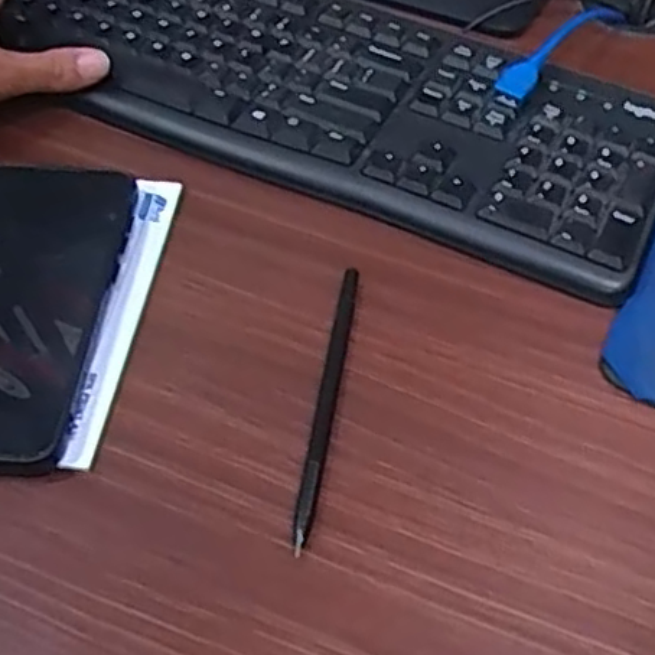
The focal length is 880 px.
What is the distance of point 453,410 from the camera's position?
1.276 feet

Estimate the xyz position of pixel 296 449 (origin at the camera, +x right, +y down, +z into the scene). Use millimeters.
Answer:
(-13, 50, 376)

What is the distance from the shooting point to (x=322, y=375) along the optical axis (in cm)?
39.7

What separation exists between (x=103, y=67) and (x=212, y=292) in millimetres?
160

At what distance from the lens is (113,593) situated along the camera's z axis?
0.34 meters

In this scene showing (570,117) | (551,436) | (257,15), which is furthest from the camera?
(257,15)

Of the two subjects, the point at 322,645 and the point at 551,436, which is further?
the point at 551,436

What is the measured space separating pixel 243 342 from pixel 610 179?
205 mm

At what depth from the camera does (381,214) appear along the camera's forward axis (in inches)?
17.65

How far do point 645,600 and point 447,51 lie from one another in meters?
0.32

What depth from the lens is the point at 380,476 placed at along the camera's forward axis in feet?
1.22

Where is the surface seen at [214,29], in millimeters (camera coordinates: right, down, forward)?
(-68, -180, 523)

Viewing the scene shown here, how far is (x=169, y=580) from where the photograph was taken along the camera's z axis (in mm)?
347

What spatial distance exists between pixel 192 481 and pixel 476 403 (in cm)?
12.6

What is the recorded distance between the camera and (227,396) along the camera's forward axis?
0.39 metres

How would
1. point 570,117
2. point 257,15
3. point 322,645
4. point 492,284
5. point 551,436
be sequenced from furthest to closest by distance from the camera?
point 257,15, point 570,117, point 492,284, point 551,436, point 322,645

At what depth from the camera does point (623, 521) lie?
35.9 centimetres

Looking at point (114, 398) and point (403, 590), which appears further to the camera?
point (114, 398)

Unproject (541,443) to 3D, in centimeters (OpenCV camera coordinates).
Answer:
(9.2, 4.9, 38.0)

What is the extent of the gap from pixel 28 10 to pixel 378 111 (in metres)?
0.23

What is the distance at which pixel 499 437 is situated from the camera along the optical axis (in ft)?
1.25

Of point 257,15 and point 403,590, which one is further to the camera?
point 257,15

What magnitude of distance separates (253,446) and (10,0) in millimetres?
306
